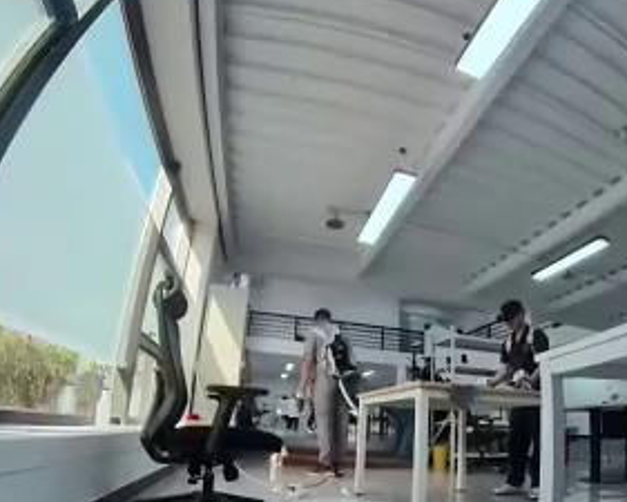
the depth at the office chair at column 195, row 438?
The depth is 1.09 m.
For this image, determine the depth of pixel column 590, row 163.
Close to 2.69 m.
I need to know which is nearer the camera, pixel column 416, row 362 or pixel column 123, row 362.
Looks like pixel column 123, row 362.
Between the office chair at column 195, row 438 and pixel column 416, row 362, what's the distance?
3.93 m or so.
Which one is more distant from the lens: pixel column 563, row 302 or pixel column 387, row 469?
Farther: pixel column 563, row 302
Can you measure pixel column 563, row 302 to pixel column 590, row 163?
They're about 2.97 m apart.
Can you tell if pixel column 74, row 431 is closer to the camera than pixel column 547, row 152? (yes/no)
yes
